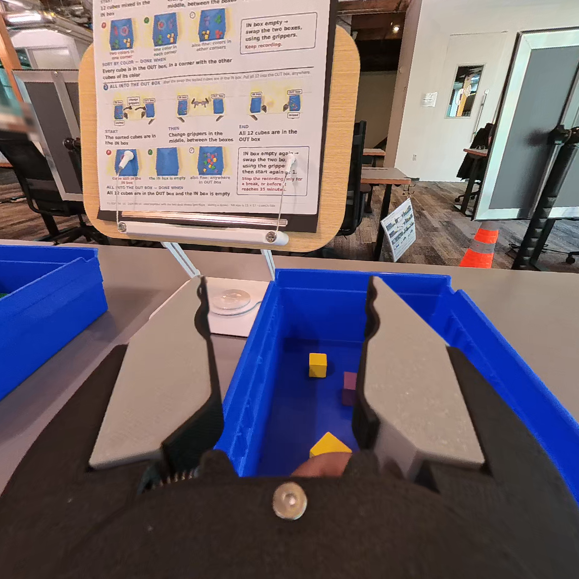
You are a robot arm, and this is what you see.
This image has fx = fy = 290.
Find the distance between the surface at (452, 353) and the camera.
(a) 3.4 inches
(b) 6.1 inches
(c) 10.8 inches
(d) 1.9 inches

a

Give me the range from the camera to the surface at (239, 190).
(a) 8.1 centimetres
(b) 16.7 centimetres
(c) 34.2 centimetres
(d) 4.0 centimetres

c

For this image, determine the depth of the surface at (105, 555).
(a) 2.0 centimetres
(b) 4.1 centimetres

b

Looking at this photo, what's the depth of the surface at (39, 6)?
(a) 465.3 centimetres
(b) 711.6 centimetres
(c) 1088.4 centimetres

a

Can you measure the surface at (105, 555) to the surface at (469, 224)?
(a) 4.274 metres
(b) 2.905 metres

a

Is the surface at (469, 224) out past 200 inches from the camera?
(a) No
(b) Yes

a

